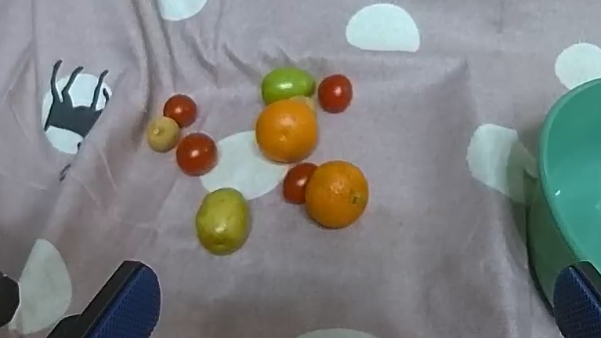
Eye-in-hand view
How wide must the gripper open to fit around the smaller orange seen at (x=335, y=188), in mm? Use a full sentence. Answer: For the smaller orange seen at (x=335, y=188), the width is 38 mm.
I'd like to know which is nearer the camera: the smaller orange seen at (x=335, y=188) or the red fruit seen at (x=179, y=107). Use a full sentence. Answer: Of the red fruit seen at (x=179, y=107) and the smaller orange seen at (x=335, y=188), the one nearer the lens is the smaller orange.
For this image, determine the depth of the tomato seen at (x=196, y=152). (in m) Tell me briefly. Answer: The tomato seen at (x=196, y=152) sits 0.33 m from the camera.
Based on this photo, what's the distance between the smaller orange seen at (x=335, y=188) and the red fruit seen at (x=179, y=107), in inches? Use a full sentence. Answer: Measured in 3D, the distance from the smaller orange seen at (x=335, y=188) to the red fruit seen at (x=179, y=107) is 6 in.
